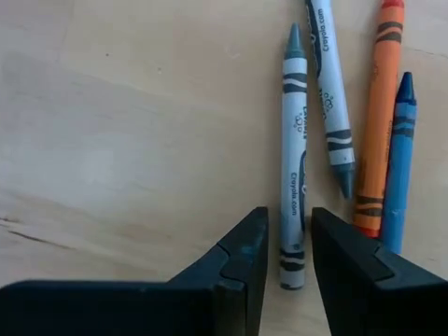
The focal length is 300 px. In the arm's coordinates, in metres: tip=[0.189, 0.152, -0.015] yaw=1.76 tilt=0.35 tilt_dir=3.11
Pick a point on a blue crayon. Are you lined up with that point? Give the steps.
Blue crayon: pixel (406, 108)
Spot straight below the gripper: (292, 223)
Error right in the picture ≈ 0.038 m
Error up in the picture ≈ 0.040 m
Picture right, in the arm's axes = (cos(yaw), sin(yaw)) = (cos(1.76), sin(1.76)) = (-0.188, 0.982)
Picture up, in the arm's axes = (-sin(yaw), cos(yaw)) = (-0.982, -0.188)
Move = error right × picture right + error up × picture up = 0.038 × (-0.188, 0.982) + 0.040 × (-0.982, -0.188) = (-0.046, 0.030) m
Goal = tip + move = (0.189, 0.152) + (-0.046, 0.030) = (0.143, 0.182) m
Length of the move = √((-0.046)² + 0.030²) = 0.055 m
Lined up (within 0.02 m)? 0.055 ≥ 0.02, so no
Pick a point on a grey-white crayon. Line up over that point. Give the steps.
Grey-white crayon: pixel (294, 61)
Spot straight below the gripper: (292, 223)
Error right in the picture ≈ -0.001 m
Error up in the picture ≈ 0.055 m
Picture right, in the arm's axes = (cos(yaw), sin(yaw)) = (cos(1.76), sin(1.76)) = (-0.188, 0.982)
Picture up, in the arm's axes = (-sin(yaw), cos(yaw)) = (-0.982, -0.188)
Move = error right × picture right + error up × picture up = -0.001 × (-0.188, 0.982) + 0.055 × (-0.982, -0.188) = (-0.054, -0.011) m
Goal = tip + move = (0.189, 0.152) + (-0.054, -0.011) = (0.135, 0.141) m
Length of the move = √((-0.054)² + (-0.011)²) = 0.055 m
Already lined up (within 0.02 m)? 0.055 ≥ 0.02, so no
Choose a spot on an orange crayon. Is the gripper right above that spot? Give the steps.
Orange crayon: pixel (387, 45)
Spot straight below the gripper: (292, 223)
Error right in the picture ≈ 0.031 m
Error up in the picture ≈ 0.061 m
Picture right, in the arm's axes = (cos(yaw), sin(yaw)) = (cos(1.76), sin(1.76)) = (-0.188, 0.982)
Picture up, in the arm's axes = (-sin(yaw), cos(yaw)) = (-0.982, -0.188)
Move = error right × picture right + error up × picture up = 0.031 × (-0.188, 0.982) + 0.061 × (-0.982, -0.188) = (-0.066, 0.019) m
Goal = tip + move = (0.189, 0.152) + (-0.066, 0.019) = (0.123, 0.171) m
Length of the move = √((-0.066)² + 0.019²) = 0.069 m
Lined up (within 0.02 m)? 0.069 ≥ 0.02, so no
